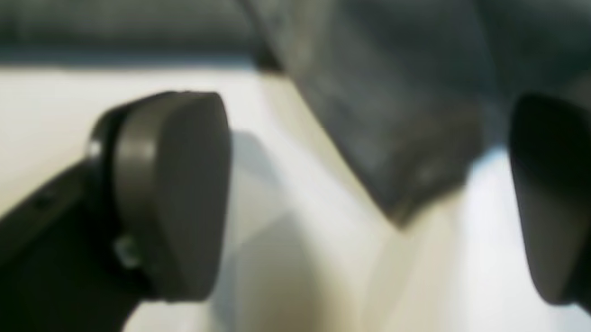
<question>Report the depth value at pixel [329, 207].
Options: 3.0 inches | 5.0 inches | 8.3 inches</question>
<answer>5.0 inches</answer>
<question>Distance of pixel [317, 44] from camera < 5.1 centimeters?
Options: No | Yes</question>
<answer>No</answer>
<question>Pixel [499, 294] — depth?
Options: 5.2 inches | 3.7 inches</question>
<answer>5.2 inches</answer>
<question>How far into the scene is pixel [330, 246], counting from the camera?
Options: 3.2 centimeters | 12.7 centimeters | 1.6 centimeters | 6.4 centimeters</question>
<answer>12.7 centimeters</answer>
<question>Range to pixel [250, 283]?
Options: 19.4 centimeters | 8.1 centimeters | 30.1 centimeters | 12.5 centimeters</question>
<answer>12.5 centimeters</answer>
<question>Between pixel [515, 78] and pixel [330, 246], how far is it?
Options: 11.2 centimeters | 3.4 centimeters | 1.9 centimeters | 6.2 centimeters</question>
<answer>6.2 centimeters</answer>
